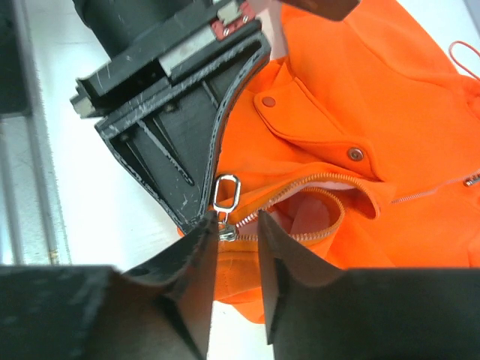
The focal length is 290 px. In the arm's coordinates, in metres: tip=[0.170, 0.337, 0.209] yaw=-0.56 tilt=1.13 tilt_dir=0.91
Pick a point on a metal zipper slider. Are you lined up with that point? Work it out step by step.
Metal zipper slider: pixel (227, 230)
Where the gripper would land if lowered vertically: (226, 223)
Offset right in the picture ≈ 0.001 m
Offset up in the picture ≈ -0.005 m
Picture right, in the arm's axes = (cos(yaw), sin(yaw)) = (cos(-0.56), sin(-0.56)) = (0.847, -0.531)
Picture up, in the arm's axes = (-sin(yaw), cos(yaw)) = (0.531, 0.847)
Move = offset right × picture right + offset up × picture up = 0.001 × (0.847, -0.531) + (-0.005) × (0.531, 0.847) = (-0.002, -0.005) m
New position = tip + move = (0.170, 0.337) + (-0.002, -0.005) = (0.168, 0.332) m
Distance to move = √((-0.002)² + (-0.005)²) = 0.005 m
Lined up (within 0.02 m)? 0.005 < 0.02, so yes
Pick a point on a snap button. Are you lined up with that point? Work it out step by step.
Snap button: pixel (355, 154)
Where the gripper would land if lowered vertically: (226, 223)
Offset right in the picture ≈ 0.120 m
Offset up in the picture ≈ 0.066 m
Picture right, in the arm's axes = (cos(yaw), sin(yaw)) = (cos(-0.56), sin(-0.56)) = (0.847, -0.531)
Picture up, in the arm's axes = (-sin(yaw), cos(yaw)) = (0.531, 0.847)
Move = offset right × picture right + offset up × picture up = 0.120 × (0.847, -0.531) + 0.066 × (0.531, 0.847) = (0.137, -0.008) m
New position = tip + move = (0.170, 0.337) + (0.137, -0.008) = (0.307, 0.329) m
Distance to move = √(0.137² + (-0.008)²) = 0.137 m
Lined up (within 0.02 m)? 0.137 ≥ 0.02, so no
